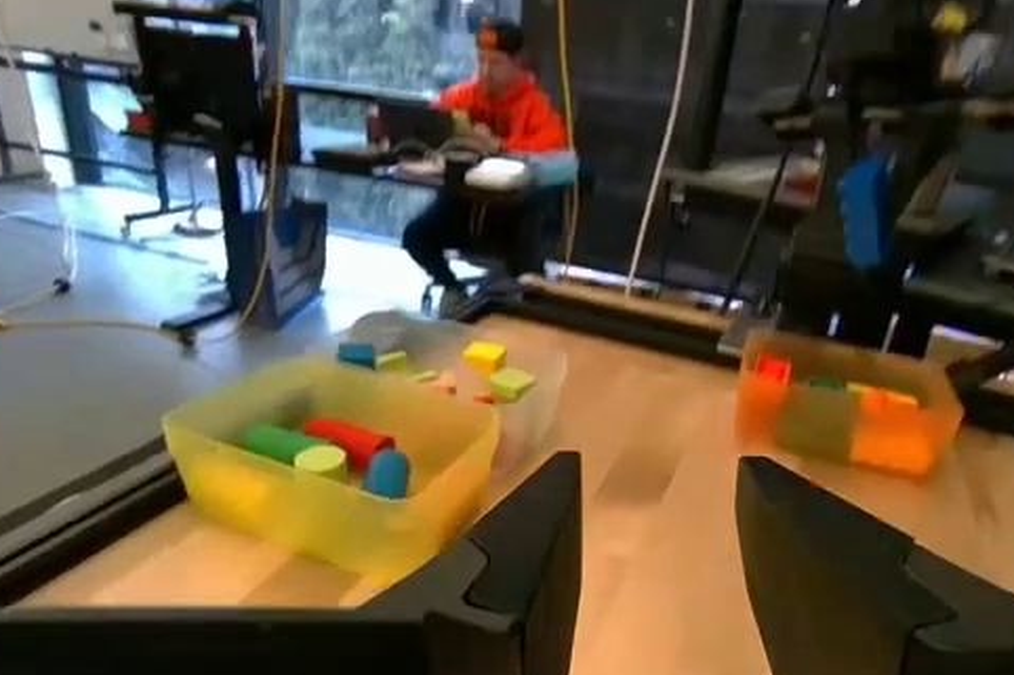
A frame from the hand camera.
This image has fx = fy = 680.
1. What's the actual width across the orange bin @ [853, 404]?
Roughly 17.9 cm.
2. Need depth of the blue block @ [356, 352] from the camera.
Roughly 54.8 cm.
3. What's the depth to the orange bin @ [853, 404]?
Roughly 57.6 cm.
